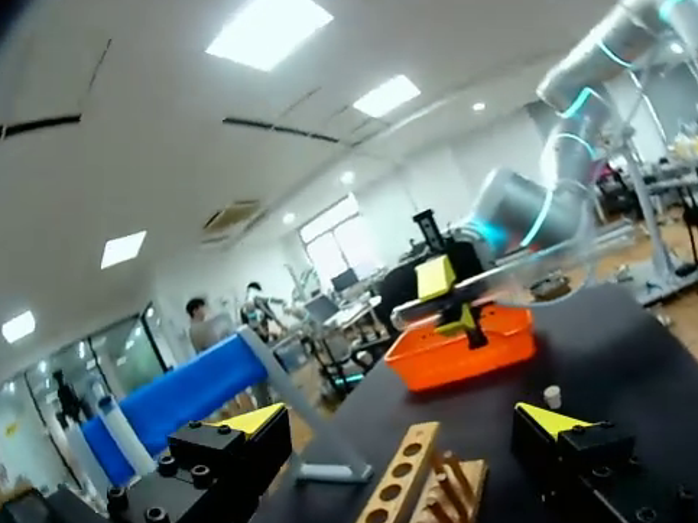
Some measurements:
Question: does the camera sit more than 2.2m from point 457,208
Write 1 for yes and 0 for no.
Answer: 1

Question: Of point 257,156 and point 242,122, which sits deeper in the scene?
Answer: point 257,156

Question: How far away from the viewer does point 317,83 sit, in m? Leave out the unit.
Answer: 2.35

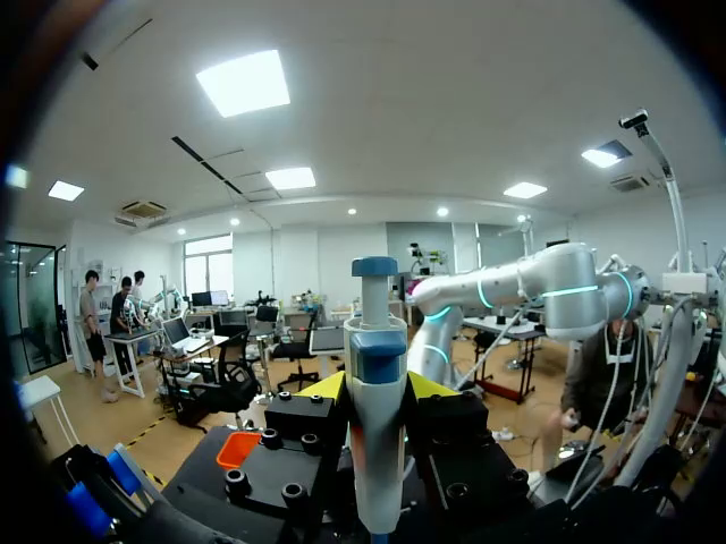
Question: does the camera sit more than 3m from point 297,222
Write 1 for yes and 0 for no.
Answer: 1

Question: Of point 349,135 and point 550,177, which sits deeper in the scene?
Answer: point 550,177

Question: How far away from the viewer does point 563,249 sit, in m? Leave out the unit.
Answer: 0.34

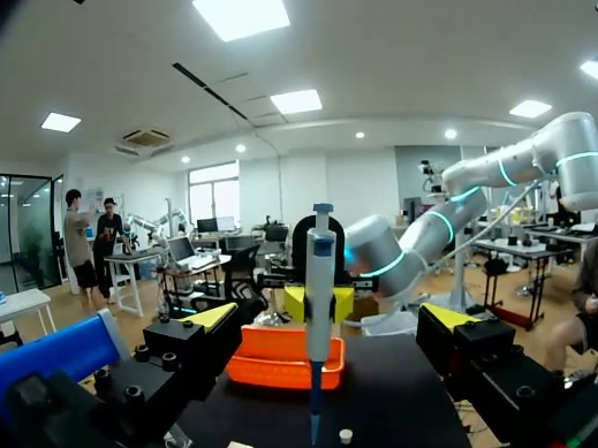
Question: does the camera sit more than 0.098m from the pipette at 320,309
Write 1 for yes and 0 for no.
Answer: 1

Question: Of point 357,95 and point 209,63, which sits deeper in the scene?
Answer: point 357,95

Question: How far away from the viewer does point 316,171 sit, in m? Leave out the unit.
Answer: 5.24

